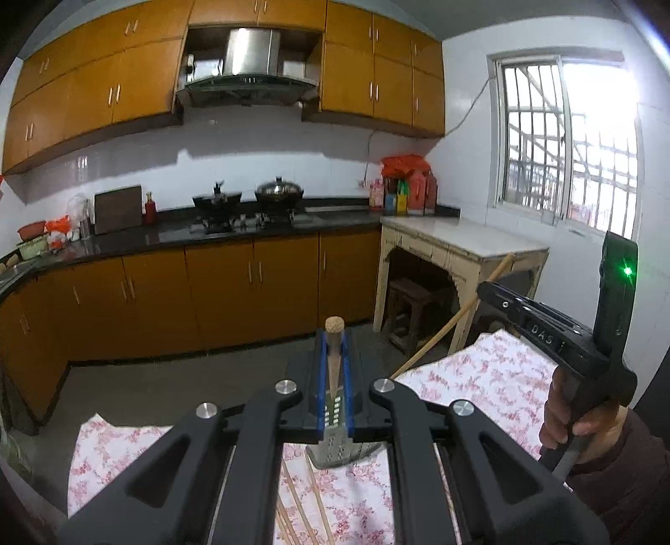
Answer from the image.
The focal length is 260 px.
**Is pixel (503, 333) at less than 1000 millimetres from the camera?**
yep

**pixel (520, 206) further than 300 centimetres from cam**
nope

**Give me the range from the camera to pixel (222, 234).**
125.3 centimetres

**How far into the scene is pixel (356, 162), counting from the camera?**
199.7 centimetres

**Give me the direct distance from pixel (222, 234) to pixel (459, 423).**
137.0 centimetres

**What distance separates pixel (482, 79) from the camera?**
129.6 centimetres

